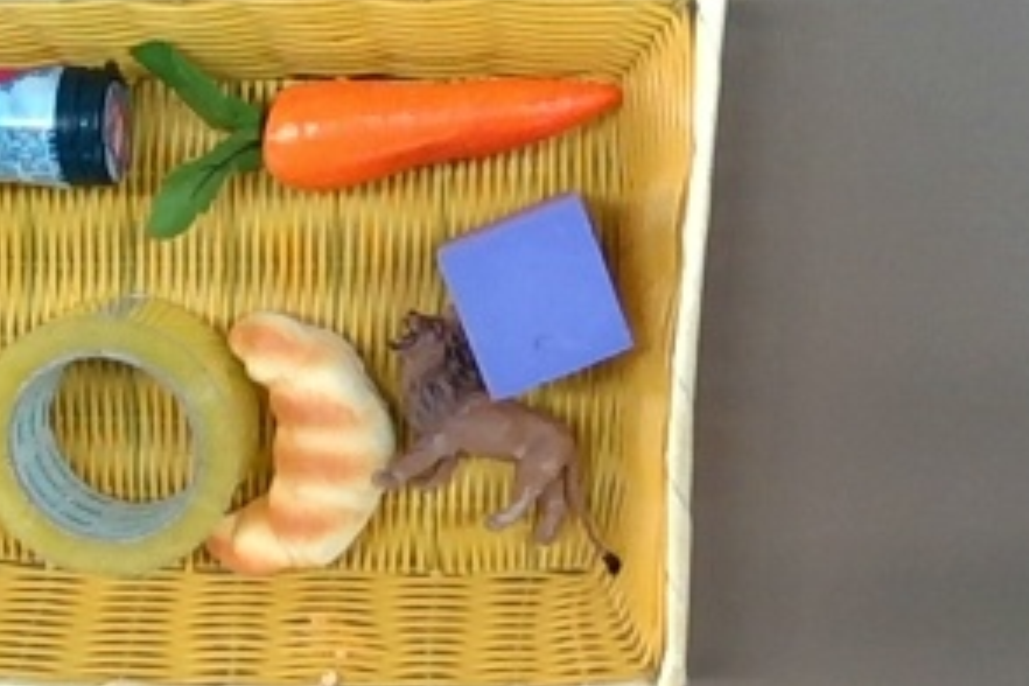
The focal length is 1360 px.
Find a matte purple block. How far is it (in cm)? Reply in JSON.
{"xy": [530, 285], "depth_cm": 52.0}
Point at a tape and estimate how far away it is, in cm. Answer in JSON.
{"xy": [89, 530], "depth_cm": 57.6}
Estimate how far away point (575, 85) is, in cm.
53.0
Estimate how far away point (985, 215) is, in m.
0.555
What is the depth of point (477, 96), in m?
0.528
